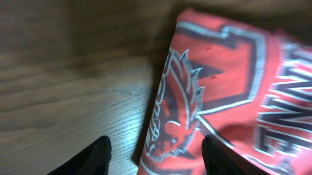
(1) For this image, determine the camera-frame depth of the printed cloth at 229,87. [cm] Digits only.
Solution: 12.2
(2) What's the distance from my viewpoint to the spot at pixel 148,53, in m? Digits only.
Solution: 0.144
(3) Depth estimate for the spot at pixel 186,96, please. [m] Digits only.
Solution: 0.126
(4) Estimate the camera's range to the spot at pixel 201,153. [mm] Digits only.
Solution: 132
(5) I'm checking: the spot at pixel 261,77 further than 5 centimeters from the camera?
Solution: yes
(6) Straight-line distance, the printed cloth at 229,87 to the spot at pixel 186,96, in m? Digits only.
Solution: 0.034
